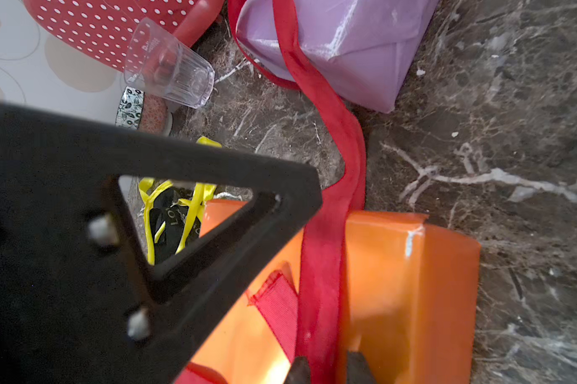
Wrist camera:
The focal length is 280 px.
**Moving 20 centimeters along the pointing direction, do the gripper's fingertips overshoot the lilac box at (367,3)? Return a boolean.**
true

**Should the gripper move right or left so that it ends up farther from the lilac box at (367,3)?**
left

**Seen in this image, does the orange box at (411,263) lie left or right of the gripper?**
right

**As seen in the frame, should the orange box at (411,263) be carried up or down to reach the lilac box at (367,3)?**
up

